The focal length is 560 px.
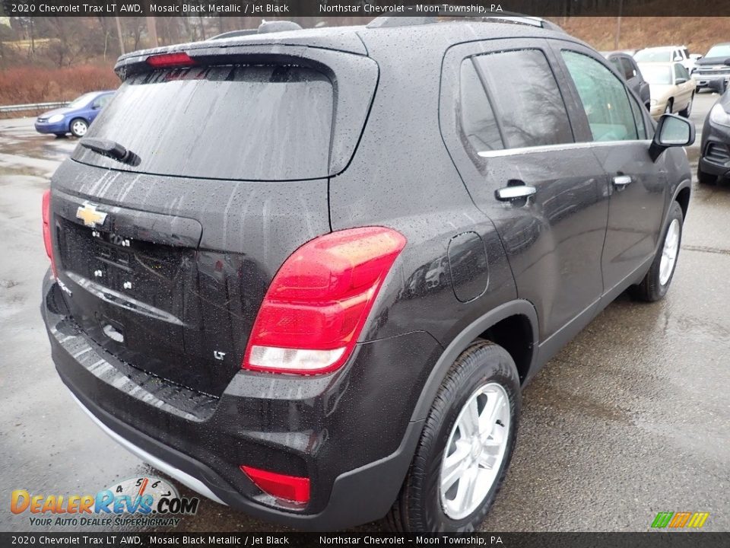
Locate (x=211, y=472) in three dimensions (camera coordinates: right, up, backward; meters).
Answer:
(-0.47, -0.61, -1.71)

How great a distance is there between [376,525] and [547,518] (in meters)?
0.69

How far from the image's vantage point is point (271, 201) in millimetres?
1581

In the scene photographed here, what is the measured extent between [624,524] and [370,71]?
6.39 feet

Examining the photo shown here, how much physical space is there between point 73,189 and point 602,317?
3.42 metres

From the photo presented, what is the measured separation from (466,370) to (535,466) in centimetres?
92

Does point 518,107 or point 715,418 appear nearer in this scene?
point 518,107

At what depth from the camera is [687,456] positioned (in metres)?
2.53

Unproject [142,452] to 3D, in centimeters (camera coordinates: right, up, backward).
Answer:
(-76, -61, -190)

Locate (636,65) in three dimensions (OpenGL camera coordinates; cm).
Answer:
(554, 424, -1134)

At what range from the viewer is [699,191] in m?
7.61

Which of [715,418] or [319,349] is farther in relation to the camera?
[715,418]

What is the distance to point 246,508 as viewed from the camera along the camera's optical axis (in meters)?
1.70

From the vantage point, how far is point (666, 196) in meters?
3.59

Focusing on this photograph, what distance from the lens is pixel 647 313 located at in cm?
399

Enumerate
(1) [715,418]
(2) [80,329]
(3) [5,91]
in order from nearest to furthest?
(2) [80,329], (1) [715,418], (3) [5,91]

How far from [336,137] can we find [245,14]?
41.0m

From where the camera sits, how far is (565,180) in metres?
2.41

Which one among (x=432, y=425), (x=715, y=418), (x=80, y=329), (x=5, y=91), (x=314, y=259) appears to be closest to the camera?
(x=314, y=259)

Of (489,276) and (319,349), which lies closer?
(319,349)

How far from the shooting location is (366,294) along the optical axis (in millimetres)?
1565

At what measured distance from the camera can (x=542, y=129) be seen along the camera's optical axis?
241 cm

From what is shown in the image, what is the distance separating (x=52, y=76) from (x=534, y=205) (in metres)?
40.3
